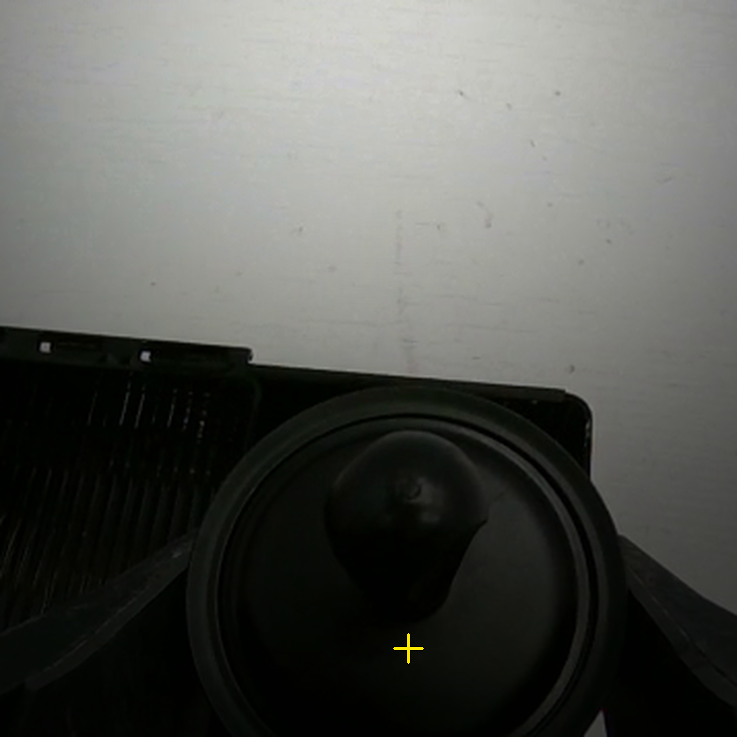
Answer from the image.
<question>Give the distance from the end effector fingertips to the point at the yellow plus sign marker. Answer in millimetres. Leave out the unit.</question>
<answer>50</answer>
